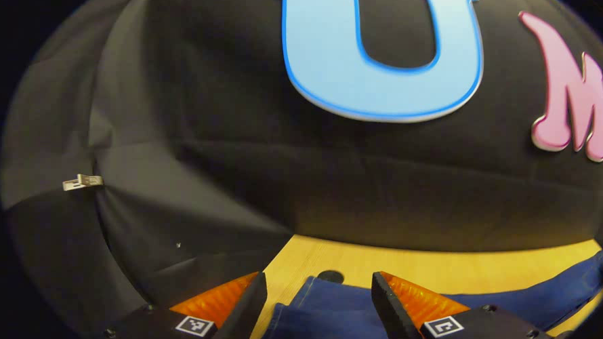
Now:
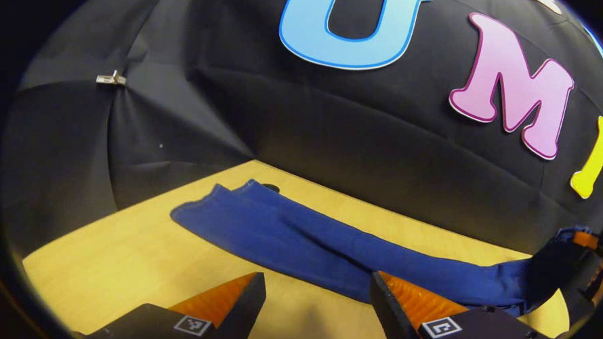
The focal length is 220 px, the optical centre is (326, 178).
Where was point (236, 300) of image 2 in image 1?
on the gripper
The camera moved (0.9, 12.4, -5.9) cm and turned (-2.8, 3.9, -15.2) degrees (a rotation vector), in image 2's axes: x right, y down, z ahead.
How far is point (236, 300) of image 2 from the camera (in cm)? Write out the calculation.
Match in image 1: it moves with the camera, so can't triangulate
Estimated depth ≈ 10.2 cm
